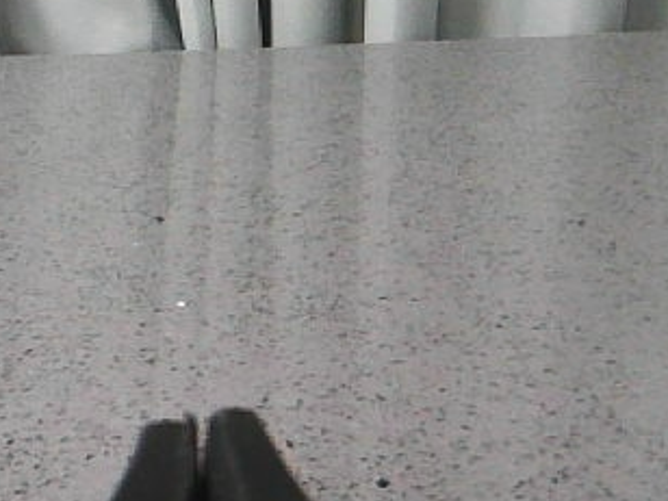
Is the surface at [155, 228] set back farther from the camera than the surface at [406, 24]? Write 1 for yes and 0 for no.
0
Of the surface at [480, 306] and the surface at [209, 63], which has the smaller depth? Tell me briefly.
Pretty sure it's the surface at [480, 306].
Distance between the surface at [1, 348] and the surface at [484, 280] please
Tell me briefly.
~16.4 centimetres
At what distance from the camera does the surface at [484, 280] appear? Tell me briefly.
Close to 37.4 centimetres.
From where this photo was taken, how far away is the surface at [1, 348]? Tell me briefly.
Looks like 32.5 centimetres.
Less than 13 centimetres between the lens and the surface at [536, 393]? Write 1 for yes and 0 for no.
0
